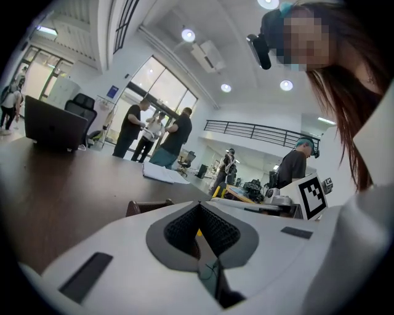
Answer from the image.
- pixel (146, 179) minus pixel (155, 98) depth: -3.08m
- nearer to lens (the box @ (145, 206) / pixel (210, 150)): The box @ (145, 206)
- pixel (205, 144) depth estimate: 6.40m
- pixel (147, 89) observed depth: 3.20m
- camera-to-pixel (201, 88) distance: 4.45m
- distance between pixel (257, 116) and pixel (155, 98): 4.94m
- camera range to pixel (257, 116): 3.98m
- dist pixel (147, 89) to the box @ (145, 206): 4.73m
